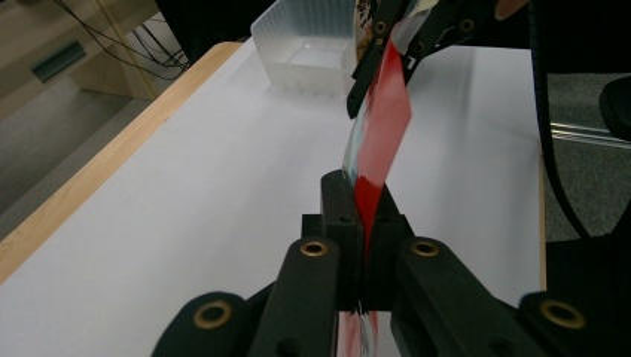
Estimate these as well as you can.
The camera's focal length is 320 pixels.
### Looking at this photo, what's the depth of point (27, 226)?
16.3 inches

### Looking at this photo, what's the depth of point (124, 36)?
56.2 inches

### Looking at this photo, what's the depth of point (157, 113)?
21.1 inches

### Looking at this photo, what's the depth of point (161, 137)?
18.2 inches

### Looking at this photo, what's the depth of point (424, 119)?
16.2 inches

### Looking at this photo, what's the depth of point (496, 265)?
11.1 inches

